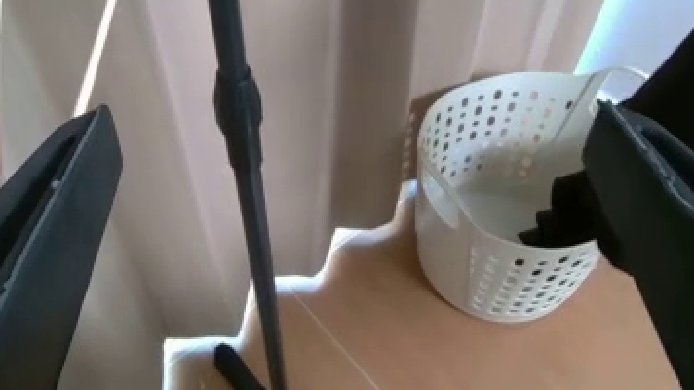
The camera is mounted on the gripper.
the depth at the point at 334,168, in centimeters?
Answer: ~109.3 centimeters
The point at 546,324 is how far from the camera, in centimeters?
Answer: ~125.7 centimeters
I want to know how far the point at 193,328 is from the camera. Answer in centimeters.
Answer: ~112.5 centimeters
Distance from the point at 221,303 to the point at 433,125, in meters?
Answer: ~0.495 meters
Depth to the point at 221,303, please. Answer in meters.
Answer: ~1.064 meters
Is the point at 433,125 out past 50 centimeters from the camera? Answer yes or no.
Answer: yes
